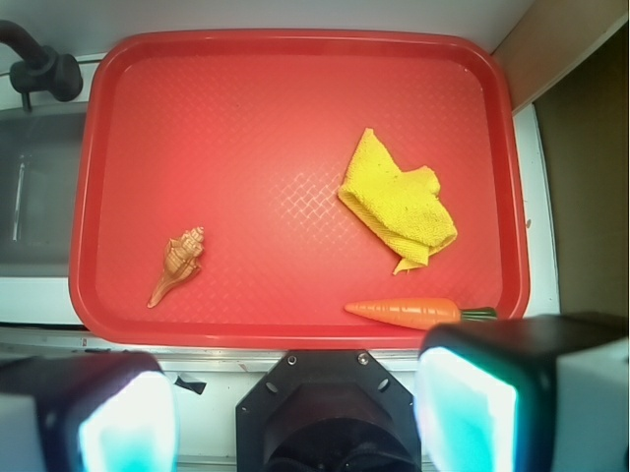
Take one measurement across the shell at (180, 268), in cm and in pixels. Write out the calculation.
True span: about 2.8 cm
Edge pixels: (163, 263), (194, 273)
Span in the image = sqrt((194 - 163)^2 + (273 - 263)^2) = 33 px
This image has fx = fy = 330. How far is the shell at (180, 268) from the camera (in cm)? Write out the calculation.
Distance = focal length * true span / span in the image = 330 * 2.8 / 33 = 28.0 cm
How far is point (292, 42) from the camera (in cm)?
32.8
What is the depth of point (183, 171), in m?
0.316
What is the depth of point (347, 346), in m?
0.294
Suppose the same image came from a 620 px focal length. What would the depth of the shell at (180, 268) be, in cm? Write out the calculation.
Distance = focal length * true span / span in the image = 620 * 2.8 / 33 = 52.6 cm
